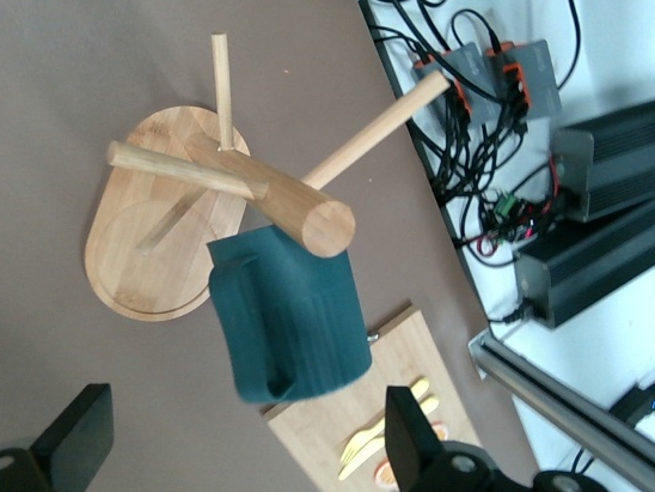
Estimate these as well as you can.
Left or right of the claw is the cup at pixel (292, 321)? Right
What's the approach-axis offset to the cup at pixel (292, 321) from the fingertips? 7.9cm
